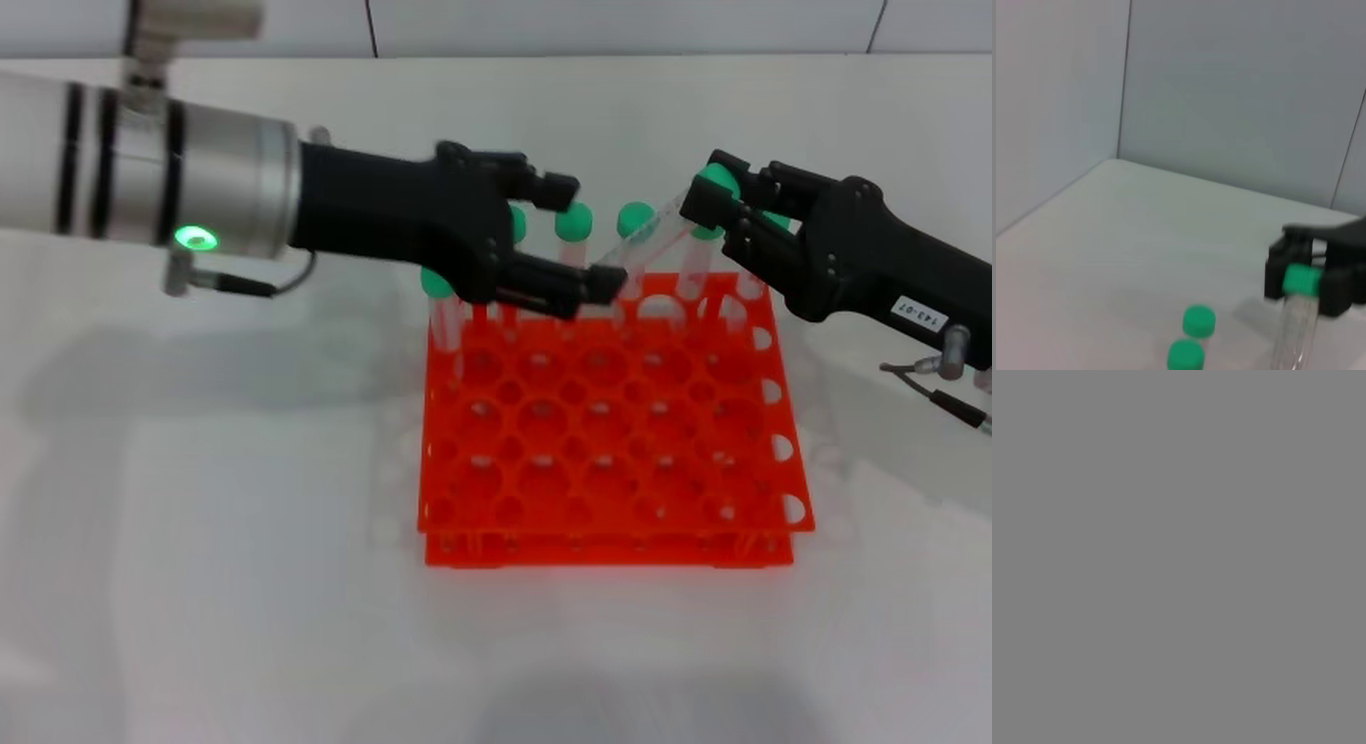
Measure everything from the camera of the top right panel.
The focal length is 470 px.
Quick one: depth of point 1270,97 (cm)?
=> roughly 77.5 centimetres
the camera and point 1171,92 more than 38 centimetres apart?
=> yep
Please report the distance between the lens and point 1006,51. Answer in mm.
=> roughly 496 millimetres
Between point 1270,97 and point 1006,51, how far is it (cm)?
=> roughly 43.2 centimetres
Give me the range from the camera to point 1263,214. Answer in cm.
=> roughly 73.8 centimetres
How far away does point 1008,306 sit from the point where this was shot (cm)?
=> roughly 46.0 centimetres
